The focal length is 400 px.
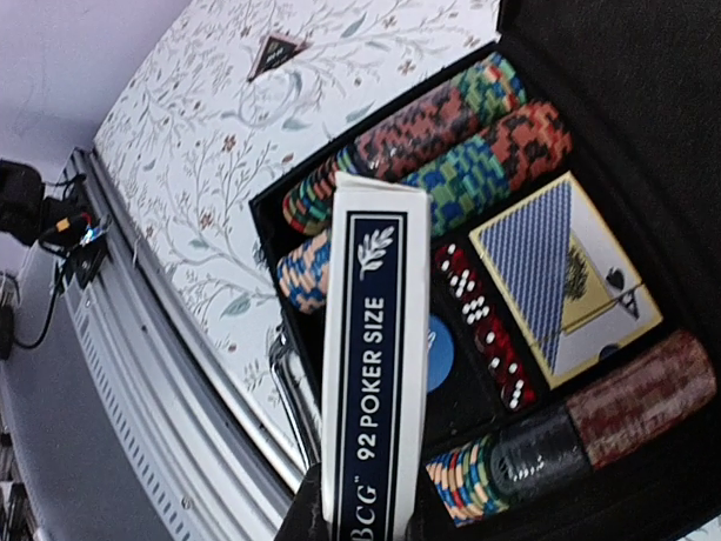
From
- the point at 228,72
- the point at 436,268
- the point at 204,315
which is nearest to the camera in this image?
the point at 436,268

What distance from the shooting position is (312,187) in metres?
0.24

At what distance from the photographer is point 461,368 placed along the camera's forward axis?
0.689 feet

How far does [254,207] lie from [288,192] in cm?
3.0

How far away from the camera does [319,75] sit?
32.1cm

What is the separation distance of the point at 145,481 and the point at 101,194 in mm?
381

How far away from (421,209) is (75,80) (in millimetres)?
694

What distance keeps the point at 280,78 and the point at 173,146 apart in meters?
0.15

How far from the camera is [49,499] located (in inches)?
16.00

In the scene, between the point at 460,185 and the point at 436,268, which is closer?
the point at 460,185

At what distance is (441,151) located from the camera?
0.22m

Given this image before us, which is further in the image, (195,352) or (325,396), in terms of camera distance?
(195,352)

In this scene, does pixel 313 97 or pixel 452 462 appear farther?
pixel 313 97

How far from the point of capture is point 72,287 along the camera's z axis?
0.45 meters

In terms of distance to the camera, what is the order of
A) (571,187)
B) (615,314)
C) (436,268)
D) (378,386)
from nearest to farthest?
(378,386)
(615,314)
(571,187)
(436,268)

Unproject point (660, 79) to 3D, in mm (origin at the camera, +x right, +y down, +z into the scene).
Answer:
(133, -85, 129)

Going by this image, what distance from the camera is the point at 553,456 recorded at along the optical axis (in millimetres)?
150

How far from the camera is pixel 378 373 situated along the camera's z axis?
6.9 centimetres

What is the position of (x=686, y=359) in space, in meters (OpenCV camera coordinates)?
(0.141, 0.038, 0.131)

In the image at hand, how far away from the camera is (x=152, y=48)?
0.54m

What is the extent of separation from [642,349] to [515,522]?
0.369 ft

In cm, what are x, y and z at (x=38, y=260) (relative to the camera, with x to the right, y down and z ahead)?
(-56.5, -1.8, 54.6)

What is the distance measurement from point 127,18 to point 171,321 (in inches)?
20.24
